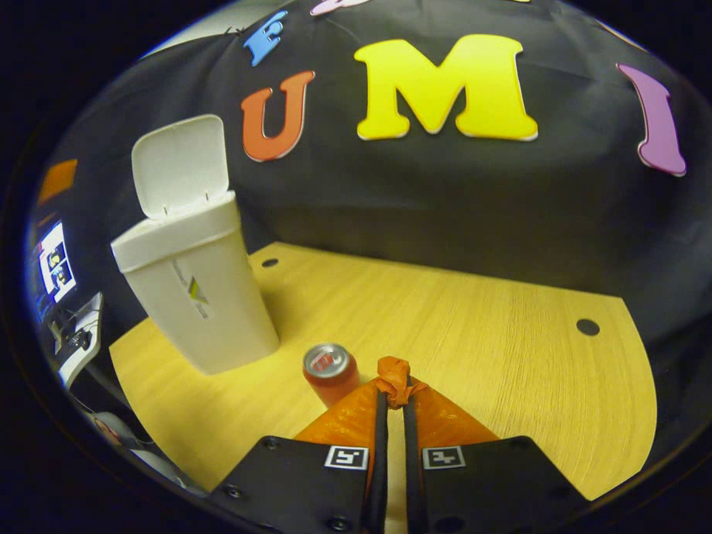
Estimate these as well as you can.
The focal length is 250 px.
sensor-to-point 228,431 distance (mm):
250
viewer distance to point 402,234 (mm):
566
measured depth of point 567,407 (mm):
198
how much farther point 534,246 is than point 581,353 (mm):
139
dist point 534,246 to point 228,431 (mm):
668
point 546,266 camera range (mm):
425
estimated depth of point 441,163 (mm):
409
